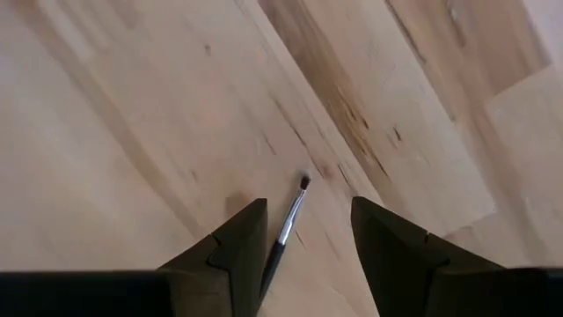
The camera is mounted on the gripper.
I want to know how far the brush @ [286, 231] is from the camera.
148 millimetres
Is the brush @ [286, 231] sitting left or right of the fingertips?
left
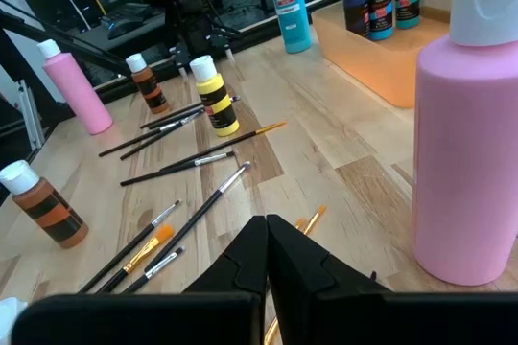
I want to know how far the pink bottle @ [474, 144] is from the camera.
128 millimetres
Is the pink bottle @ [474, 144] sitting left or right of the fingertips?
right
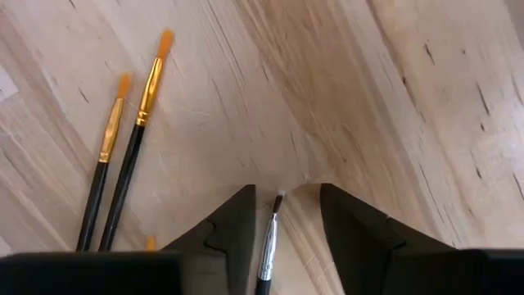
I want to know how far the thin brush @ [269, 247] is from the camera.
117 millimetres
